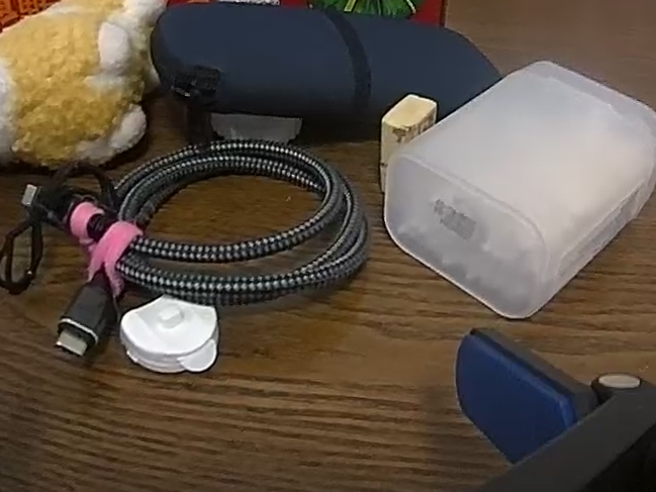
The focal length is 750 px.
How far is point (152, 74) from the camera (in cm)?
30.2
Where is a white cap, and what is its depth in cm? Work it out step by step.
Location: (171, 334)
Edge pixels: (120, 334), (216, 334)
Apparent size = 216 − 120 = 96 px
True size ≈ 2.8 cm
Depth = focal length × true size ÷ apparent size = 750 × 2.8 ÷ 96 = 21.9 cm
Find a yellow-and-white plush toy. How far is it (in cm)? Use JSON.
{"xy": [48, 93], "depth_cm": 27.0}
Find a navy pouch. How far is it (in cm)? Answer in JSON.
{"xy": [277, 61], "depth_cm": 27.5}
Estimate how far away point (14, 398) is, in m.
0.208
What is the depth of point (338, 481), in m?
0.178
